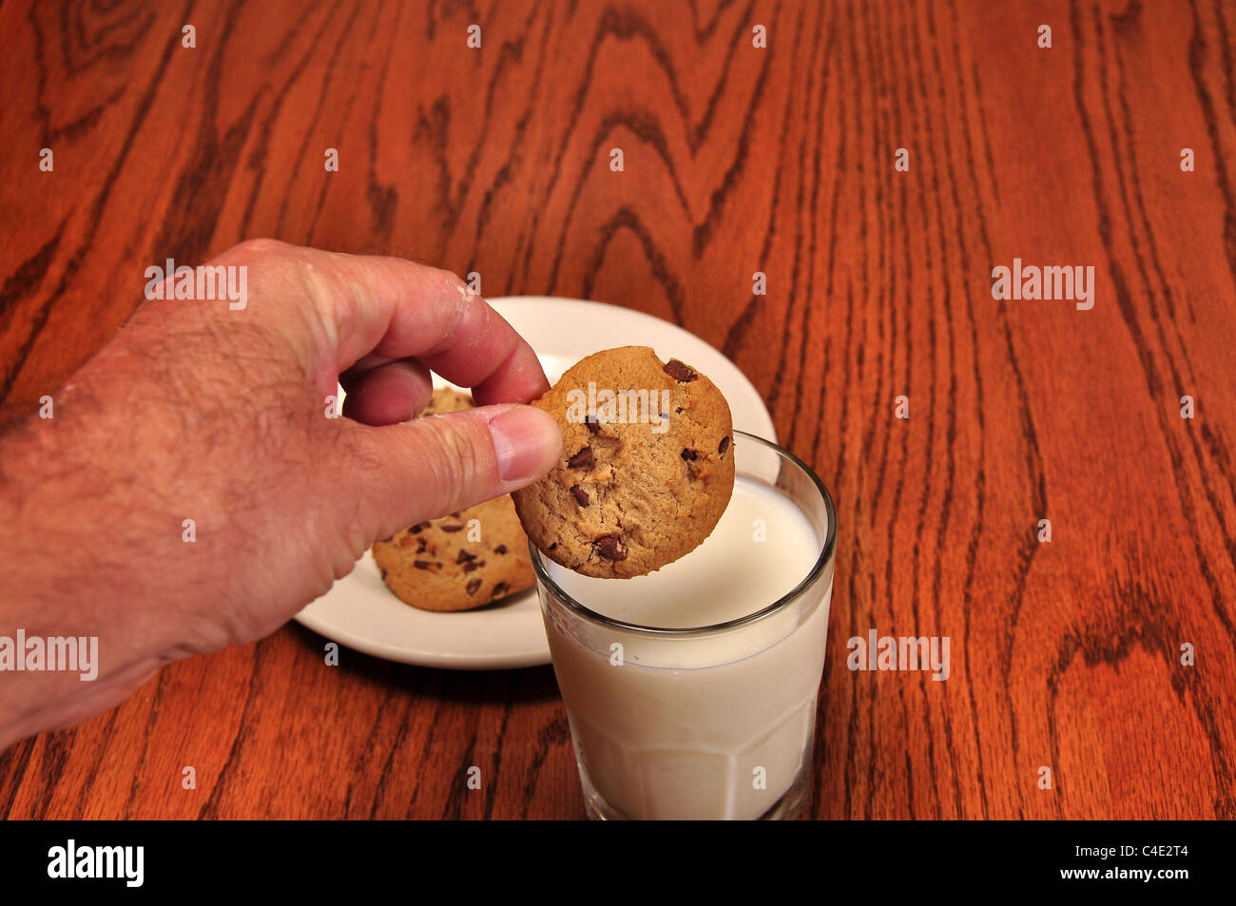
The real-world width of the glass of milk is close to 0.09 meters.
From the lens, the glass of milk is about 0.46 meters away.
